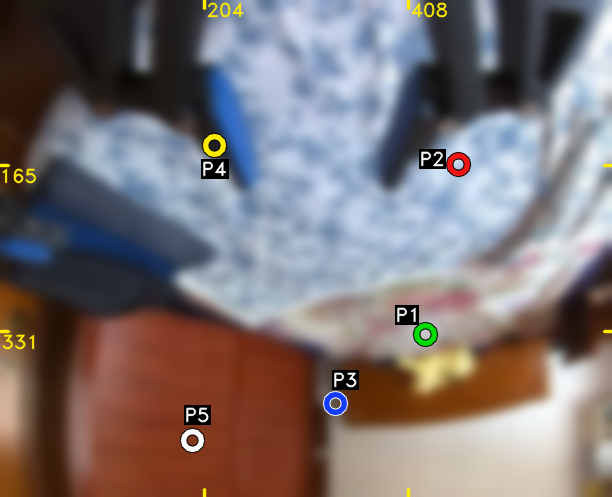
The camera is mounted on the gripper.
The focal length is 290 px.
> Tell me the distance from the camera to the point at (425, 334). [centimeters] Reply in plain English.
Roughly 136.9 cm.
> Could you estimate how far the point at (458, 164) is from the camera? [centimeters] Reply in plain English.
40.3 cm from the camera.
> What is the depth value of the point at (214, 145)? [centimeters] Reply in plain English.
Looks like 9.0 cm.
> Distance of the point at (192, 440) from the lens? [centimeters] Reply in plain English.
81.5 cm.
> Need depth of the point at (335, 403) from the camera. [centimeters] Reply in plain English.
About 196.2 cm.
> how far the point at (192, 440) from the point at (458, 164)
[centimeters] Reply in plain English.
Straight line: 112.2 cm.
